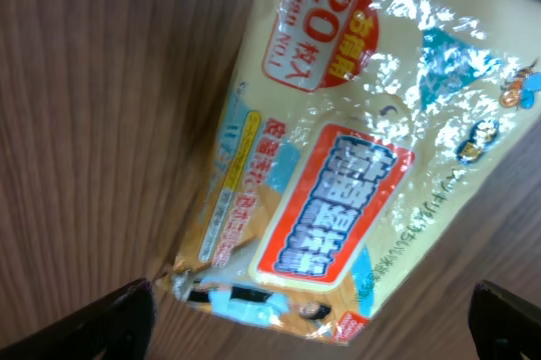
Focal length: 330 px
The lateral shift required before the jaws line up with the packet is 2.8 centimetres to the right.
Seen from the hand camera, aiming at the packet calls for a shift up.
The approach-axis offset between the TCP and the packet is 4.7 centimetres.
